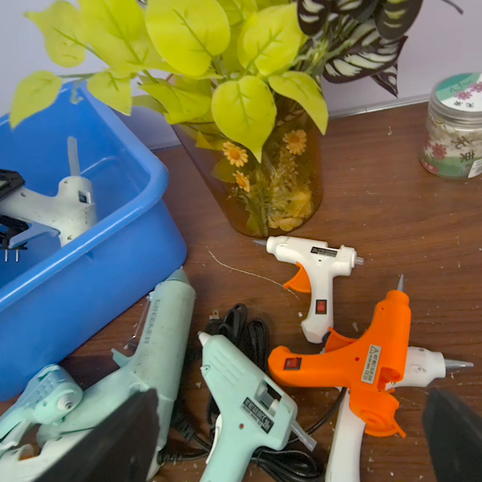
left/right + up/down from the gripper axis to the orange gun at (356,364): right: 5.3 centimetres, down: 9.5 centimetres
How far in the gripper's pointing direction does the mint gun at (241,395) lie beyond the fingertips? ~9.8 centimetres
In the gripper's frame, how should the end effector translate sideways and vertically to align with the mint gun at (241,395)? left: 3.7 centimetres, down: 12.1 centimetres
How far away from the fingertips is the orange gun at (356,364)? ~15.2 centimetres
